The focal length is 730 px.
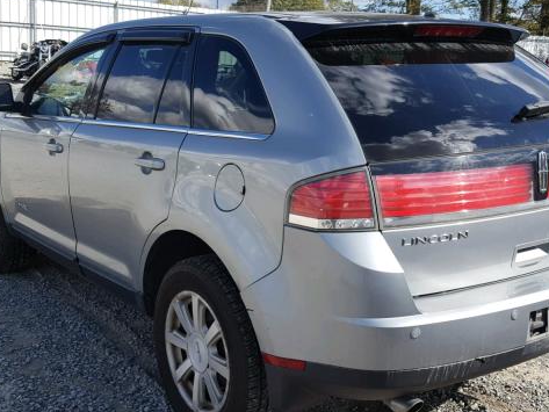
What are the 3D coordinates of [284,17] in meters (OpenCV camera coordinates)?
(0.05, -0.80, 3.12)

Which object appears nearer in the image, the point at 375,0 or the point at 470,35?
the point at 470,35

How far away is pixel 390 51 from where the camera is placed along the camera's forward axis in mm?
2940

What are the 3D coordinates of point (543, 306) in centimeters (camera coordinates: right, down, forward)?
(102, 38, 272)

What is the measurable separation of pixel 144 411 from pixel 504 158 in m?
1.98

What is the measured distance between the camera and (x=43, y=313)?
4.59 meters

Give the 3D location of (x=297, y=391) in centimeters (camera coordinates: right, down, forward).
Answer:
(9, 68, 267)

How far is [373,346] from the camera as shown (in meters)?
2.45

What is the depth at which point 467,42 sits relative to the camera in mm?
3190

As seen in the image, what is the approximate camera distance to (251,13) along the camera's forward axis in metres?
3.33

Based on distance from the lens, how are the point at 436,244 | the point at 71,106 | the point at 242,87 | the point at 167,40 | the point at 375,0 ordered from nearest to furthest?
the point at 436,244 < the point at 242,87 < the point at 167,40 < the point at 71,106 < the point at 375,0

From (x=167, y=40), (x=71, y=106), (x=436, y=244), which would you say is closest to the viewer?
(x=436, y=244)

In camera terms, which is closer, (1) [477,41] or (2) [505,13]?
(1) [477,41]

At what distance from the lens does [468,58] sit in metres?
3.11

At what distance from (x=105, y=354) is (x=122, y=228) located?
84 cm

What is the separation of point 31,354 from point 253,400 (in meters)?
1.71

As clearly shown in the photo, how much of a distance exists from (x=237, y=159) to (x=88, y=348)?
1.81 meters

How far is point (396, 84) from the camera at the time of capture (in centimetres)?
281

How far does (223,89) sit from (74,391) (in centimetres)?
165

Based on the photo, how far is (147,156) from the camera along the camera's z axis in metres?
3.36

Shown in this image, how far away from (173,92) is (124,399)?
4.85 feet

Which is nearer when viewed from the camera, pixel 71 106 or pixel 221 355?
pixel 221 355

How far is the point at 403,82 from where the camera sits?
2.83m
